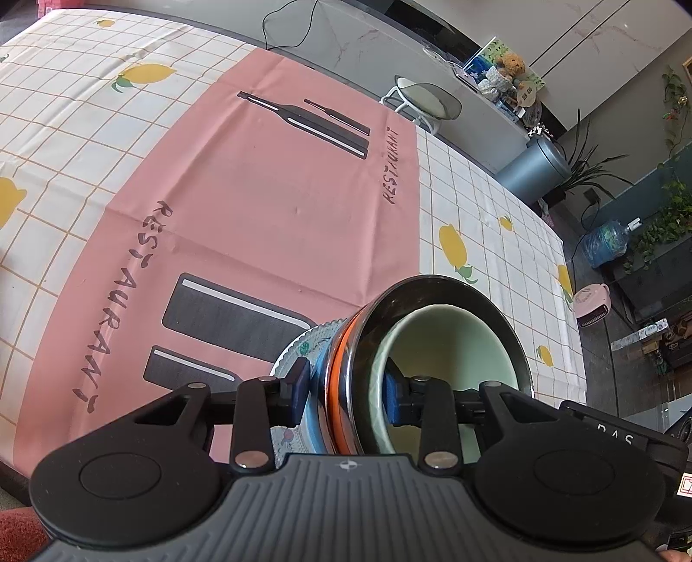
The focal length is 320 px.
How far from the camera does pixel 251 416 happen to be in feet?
0.250

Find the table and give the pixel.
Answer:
(65, 143)

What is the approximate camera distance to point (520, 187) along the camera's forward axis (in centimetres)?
132.6

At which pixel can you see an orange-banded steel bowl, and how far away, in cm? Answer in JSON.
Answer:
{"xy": [346, 368], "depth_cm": 11.4}

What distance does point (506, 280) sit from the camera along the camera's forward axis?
40.3cm

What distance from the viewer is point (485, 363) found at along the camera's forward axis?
0.534 ft

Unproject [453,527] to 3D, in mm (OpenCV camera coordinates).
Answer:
(18, 40, 40)

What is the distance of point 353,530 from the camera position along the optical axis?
4.1 cm

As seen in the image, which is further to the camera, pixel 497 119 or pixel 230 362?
pixel 497 119

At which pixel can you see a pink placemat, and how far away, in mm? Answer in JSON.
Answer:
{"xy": [259, 208], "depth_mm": 259}

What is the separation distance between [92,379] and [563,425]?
0.750ft

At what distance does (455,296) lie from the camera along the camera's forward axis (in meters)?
0.159

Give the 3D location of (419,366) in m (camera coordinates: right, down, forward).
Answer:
(0.041, 0.043, 0.170)

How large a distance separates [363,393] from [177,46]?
0.474 meters

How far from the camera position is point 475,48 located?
1172 mm

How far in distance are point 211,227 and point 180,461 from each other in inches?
8.17

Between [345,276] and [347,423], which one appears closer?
[347,423]

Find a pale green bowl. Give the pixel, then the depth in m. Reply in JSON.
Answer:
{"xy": [432, 346], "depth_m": 0.167}

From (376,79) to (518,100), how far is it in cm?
73.9

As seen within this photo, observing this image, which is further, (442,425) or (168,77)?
(168,77)

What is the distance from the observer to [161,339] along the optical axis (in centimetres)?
18.2
